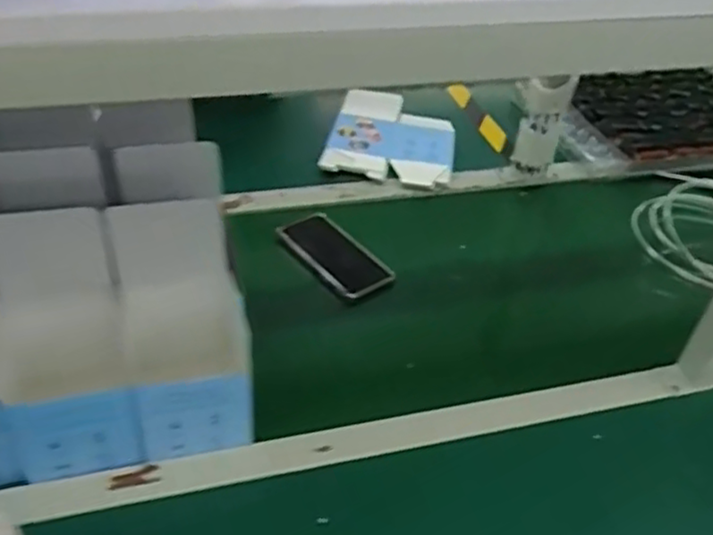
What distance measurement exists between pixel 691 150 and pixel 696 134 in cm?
4.8

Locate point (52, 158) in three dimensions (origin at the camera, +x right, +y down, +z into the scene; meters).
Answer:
(-0.293, -0.105, 0.681)

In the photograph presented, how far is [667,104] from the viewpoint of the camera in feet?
4.352

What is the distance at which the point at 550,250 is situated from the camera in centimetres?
99.6

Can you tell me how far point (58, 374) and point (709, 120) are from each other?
1172 mm

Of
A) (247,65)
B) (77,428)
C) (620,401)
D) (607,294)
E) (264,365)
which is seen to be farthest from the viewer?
(607,294)

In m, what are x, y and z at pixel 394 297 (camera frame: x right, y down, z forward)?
(0.050, 0.040, 0.940)

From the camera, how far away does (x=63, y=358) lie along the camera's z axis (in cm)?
68.6

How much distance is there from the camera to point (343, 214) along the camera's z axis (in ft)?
3.442

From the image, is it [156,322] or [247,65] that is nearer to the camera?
[247,65]

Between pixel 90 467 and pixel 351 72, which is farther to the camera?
pixel 90 467

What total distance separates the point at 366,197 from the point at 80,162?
1.626 ft

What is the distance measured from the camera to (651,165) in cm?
118.3

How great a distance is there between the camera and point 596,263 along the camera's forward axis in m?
1.024

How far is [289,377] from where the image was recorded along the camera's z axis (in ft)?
3.284

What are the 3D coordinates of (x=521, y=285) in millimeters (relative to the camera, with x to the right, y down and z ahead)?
(234, 26, 1007)

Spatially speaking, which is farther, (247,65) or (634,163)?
(634,163)

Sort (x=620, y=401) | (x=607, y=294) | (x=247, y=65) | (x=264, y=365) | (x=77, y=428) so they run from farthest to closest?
(x=607, y=294) → (x=264, y=365) → (x=620, y=401) → (x=77, y=428) → (x=247, y=65)

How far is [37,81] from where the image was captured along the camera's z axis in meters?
0.406

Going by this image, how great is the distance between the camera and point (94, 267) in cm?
63.9

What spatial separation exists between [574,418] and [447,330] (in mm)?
285

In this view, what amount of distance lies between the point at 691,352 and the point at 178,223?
589mm

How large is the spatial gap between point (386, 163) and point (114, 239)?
58.4 cm
